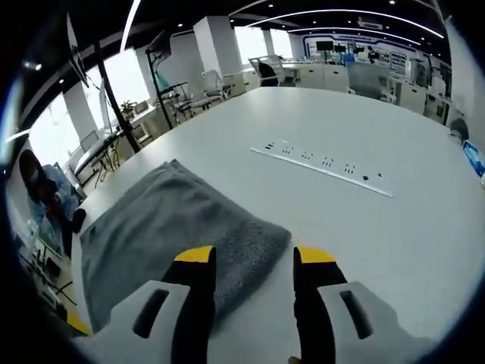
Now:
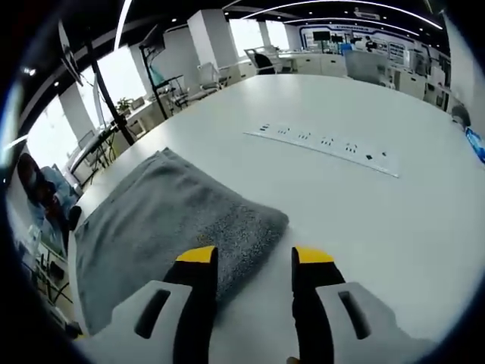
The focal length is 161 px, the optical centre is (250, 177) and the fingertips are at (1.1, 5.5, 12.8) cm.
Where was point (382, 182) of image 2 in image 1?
[378, 202]
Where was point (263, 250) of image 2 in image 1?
[269, 262]
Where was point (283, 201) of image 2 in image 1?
[289, 219]
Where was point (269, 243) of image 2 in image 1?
[274, 256]
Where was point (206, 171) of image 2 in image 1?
[215, 187]
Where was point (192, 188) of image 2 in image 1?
[203, 203]
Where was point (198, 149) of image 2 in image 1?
[206, 163]
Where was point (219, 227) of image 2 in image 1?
[229, 240]
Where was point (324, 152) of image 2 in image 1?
[324, 172]
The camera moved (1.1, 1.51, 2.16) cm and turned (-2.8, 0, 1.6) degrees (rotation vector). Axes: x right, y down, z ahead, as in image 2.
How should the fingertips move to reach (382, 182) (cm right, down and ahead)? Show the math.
In image 1: (378, 202)
Lens distortion: too large to triangulate
Depth by eye ≈ 15.6 cm
Right of the camera ≈ 17.1 cm
Down from the camera ≈ 0.7 cm
Offset = (right, down, depth) - fingertips = (17.1, 0.7, 15.6) - (1.1, 5.5, 12.8) = (16.0, -4.8, 2.8) cm
Is that point where the fingertips would close? no
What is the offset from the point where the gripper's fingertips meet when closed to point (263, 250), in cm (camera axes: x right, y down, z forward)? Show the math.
In image 1: (269, 262)
Lens distortion: small
Corrected for the turn = (269, 262) rotated by (2.8, 0, -1.6) degrees = (271, 252)
Parallax in x = 271 - 263 = 8 px, too small to triangulate
Depth by eye ≈ 13.9 cm
Right of the camera ≈ 1.2 cm
Down from the camera ≈ 6.9 cm
Offset = (right, down, depth) - fingertips = (1.2, 6.9, 13.9) - (1.1, 5.5, 12.8) = (0.1, 1.4, 1.1) cm
Is that point where the fingertips would close? maybe
